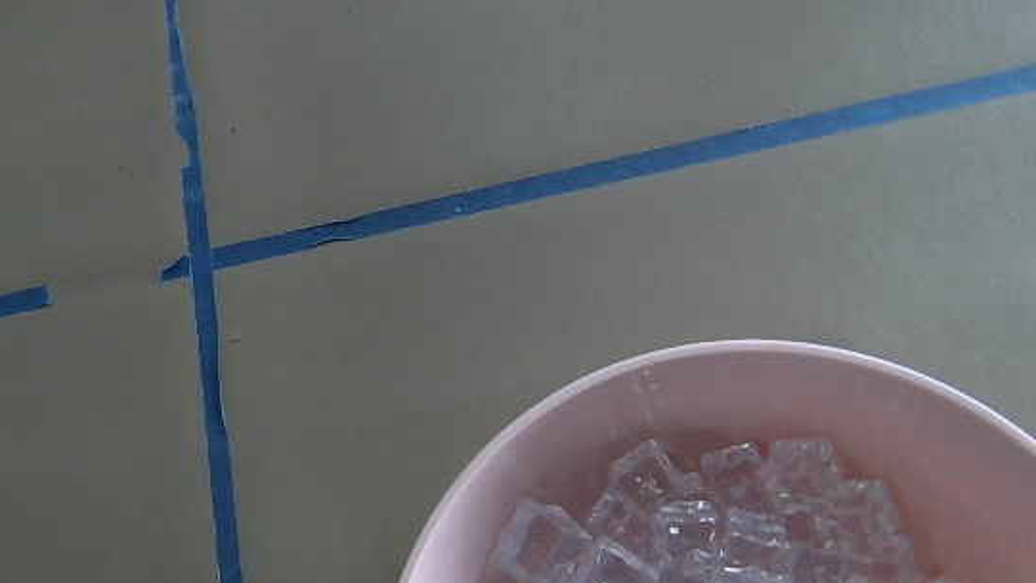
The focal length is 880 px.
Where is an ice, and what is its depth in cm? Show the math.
Pixel: (541, 543)
Edge pixels: (516, 580), (563, 510)
Apparent span = sqrt((563 - 516)^2 + (580 - 510)^2) = 84 px
Physical span ≈ 2.8 cm
Depth = focal length * physical span / apparent span = 880 * 2.8 / 84 = 29.3 cm
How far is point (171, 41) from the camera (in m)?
0.41
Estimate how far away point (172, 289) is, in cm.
38.5
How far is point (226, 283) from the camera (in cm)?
38.1
